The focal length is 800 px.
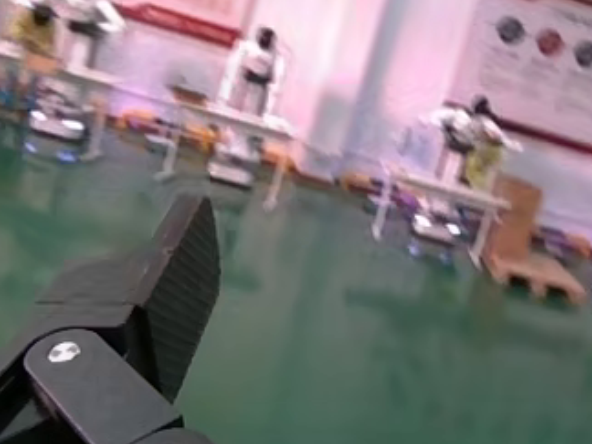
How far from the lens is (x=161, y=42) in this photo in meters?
6.213

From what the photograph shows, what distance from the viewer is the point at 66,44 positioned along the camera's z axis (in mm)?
5915

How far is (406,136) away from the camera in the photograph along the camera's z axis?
6.199 metres

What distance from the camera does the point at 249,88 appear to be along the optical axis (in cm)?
589.5

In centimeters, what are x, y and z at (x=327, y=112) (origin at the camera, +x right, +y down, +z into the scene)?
(26.2, -85.6, 622.2)

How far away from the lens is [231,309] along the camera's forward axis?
394.4 cm

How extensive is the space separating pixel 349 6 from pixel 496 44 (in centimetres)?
116.4

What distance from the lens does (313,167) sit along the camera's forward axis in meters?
6.314

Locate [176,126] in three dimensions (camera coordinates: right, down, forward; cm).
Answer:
(-87.6, -72.3, 620.5)

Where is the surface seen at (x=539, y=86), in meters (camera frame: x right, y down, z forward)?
(1.908, -1.059, 5.991)

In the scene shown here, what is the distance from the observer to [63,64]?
5729 millimetres

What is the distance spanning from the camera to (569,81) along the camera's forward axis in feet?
19.523

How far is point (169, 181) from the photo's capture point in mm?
5711
